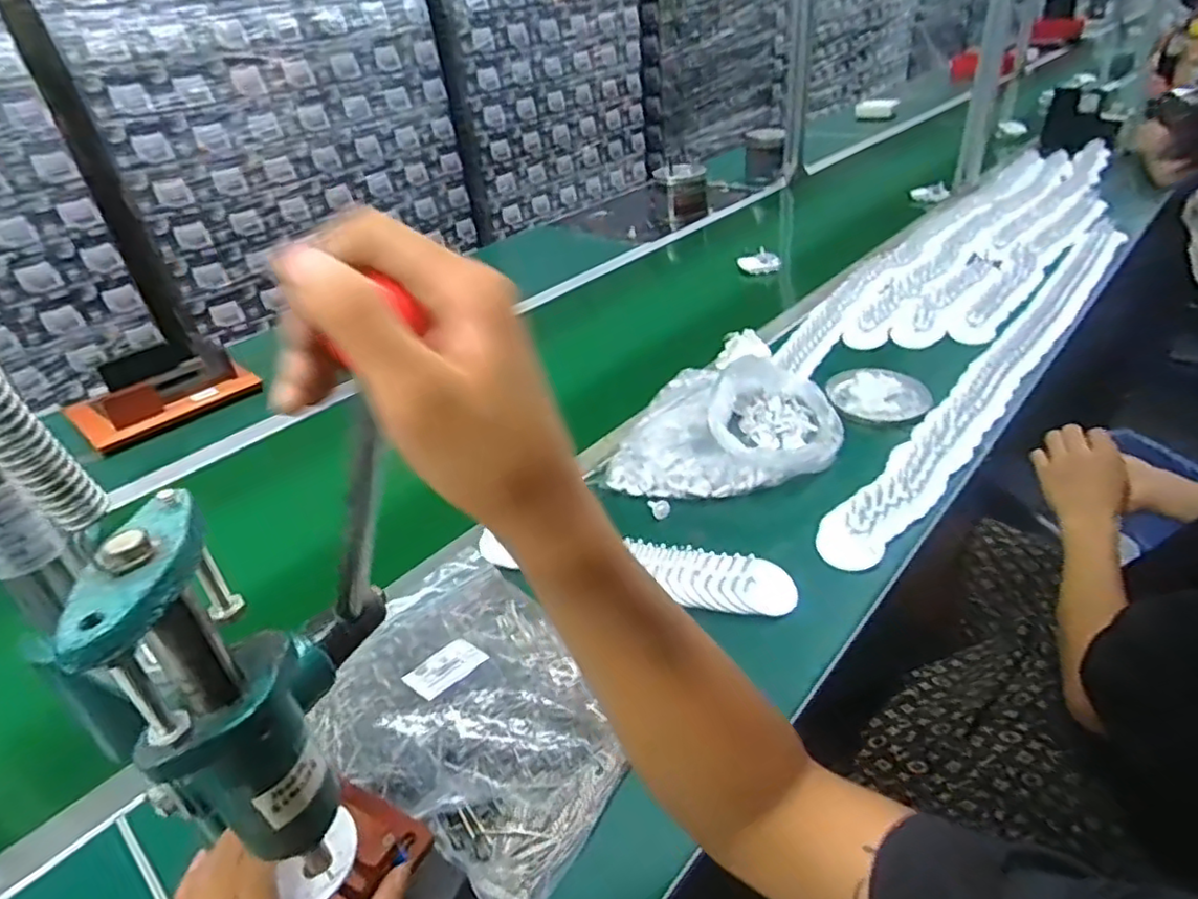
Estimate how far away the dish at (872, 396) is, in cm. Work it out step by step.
Edge pixels: (824, 390), (934, 402)
Real span ≈ 14.9 cm
Span in pixels = sqrt((934 - 824)^2 + (402 - 390)^2) = 111 px
Focal length ≈ 680 px
Distance from the camera = focal length * real span / span in pixels = 680 * 14.9 / 111 = 91.3 cm
